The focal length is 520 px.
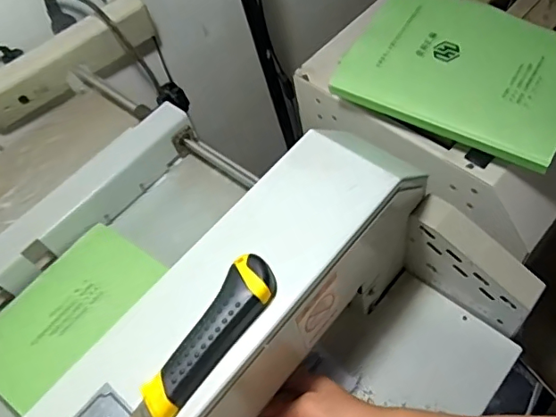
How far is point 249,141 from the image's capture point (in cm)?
125.3

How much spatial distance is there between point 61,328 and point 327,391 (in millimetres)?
322

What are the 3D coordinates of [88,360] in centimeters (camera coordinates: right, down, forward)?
(-14.2, 11.6, 40.5)

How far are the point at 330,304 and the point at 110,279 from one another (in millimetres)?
299

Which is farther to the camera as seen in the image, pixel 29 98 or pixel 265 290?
pixel 29 98

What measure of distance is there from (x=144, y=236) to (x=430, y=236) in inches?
14.75

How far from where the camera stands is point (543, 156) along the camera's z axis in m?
0.568

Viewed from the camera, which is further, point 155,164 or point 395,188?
point 155,164

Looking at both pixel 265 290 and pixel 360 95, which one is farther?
pixel 360 95

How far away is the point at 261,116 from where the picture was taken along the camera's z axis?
1207mm

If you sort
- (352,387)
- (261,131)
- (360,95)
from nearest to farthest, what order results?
(352,387) → (360,95) → (261,131)

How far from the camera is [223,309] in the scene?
377mm

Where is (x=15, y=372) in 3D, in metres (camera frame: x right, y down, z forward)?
(-0.277, 0.176, 0.575)

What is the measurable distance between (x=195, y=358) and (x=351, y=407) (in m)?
0.153

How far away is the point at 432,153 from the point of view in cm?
68.5

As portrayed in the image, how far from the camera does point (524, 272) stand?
0.487 m

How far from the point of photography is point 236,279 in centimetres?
39.1

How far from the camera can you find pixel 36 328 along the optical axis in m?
0.605

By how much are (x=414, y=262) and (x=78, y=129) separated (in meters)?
0.552

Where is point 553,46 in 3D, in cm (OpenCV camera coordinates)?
(36.2, -21.1, 65.1)

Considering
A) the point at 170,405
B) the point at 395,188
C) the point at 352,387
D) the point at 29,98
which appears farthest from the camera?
the point at 29,98

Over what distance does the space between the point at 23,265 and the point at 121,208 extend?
0.436ft

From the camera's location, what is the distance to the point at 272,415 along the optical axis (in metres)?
0.499
